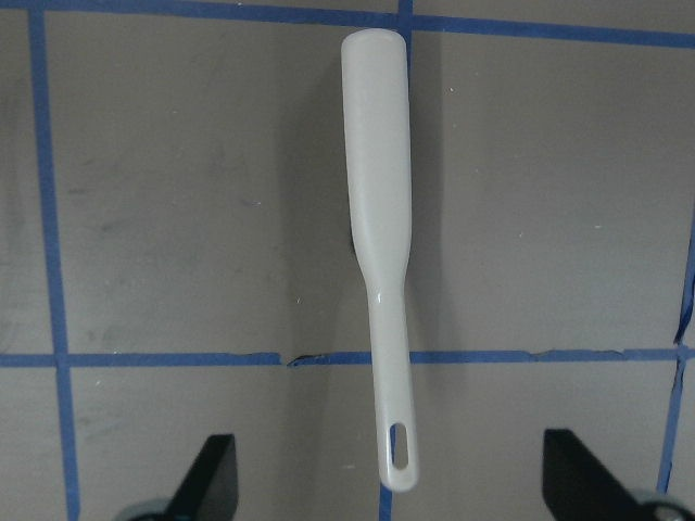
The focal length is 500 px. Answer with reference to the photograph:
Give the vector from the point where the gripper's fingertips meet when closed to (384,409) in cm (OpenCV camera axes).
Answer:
(0.8, 3.2, 14.3)

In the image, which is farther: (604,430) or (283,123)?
(604,430)

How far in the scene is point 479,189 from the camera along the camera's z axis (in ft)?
1.187

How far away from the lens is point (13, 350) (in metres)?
0.351

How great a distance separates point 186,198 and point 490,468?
315 mm

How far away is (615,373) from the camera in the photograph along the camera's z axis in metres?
0.401

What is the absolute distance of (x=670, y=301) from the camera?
0.394 m

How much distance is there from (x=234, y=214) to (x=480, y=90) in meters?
0.192

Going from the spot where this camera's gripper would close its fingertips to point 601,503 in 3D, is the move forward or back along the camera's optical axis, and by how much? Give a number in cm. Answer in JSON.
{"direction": "back", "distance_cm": 4.7}

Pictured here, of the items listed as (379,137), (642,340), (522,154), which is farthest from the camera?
(642,340)

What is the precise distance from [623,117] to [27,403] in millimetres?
478

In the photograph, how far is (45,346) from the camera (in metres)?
0.353

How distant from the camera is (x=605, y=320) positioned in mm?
392

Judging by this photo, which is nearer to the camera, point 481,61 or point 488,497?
point 481,61

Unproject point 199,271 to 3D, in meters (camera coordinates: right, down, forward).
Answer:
(-0.109, 0.010, 0.354)

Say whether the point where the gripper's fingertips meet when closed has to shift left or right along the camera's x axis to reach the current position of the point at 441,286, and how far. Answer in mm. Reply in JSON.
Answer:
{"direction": "right", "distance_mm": 54}

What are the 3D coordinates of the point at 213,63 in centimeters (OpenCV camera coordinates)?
(-9.3, -12.8, 33.0)

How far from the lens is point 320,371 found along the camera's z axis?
1.235 feet

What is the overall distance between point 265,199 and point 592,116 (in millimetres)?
242

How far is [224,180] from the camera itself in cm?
34.5

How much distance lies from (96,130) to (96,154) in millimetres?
16

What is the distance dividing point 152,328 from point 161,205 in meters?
0.088

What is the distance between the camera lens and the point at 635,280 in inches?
15.27

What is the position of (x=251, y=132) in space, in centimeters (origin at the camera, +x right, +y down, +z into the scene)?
(-7.0, -8.4, 34.1)

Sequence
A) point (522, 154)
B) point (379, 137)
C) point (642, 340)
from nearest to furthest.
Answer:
point (379, 137) < point (522, 154) < point (642, 340)

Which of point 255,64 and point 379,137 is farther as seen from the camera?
point 255,64

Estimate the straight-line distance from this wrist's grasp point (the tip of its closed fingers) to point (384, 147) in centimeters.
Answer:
18.9
